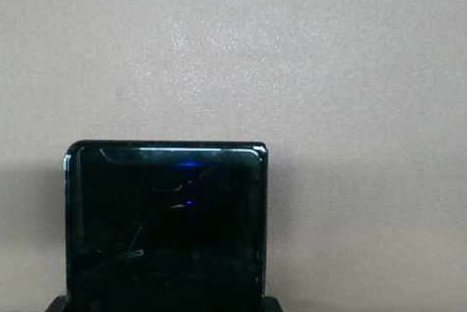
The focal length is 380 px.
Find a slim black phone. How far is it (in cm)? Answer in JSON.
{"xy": [165, 217], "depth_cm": 13.1}
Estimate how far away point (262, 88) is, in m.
0.137
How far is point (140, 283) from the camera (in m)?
0.132
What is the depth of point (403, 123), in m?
0.138
